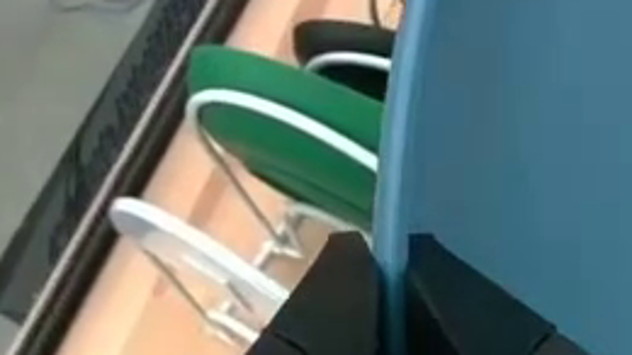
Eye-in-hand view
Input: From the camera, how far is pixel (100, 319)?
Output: 591 mm
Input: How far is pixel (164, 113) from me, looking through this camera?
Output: 694 mm
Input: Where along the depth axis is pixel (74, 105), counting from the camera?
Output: 2073 mm
